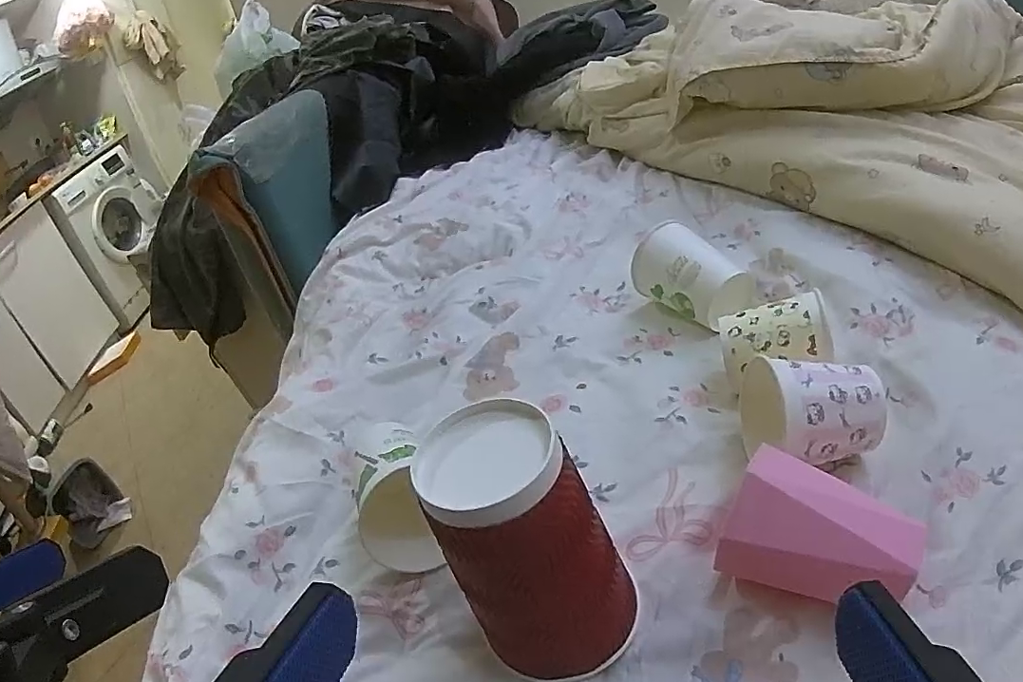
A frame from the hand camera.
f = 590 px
- To get the green-print cup @ (678, 271) more centred, should the arm rotate the camera a bit right?
- Yes
- Comparing closeness to the camera, which of these claims is a mistake: the red ribbed paper cup @ (531, 554) is nearer or the green-print cup @ (678, 271) is nearer?
- The green-print cup is nearer
- With +z pointing forward from the camera, does the green-print cup @ (678, 271) have the lesser z coordinate compared with the red ribbed paper cup @ (531, 554)?
- No
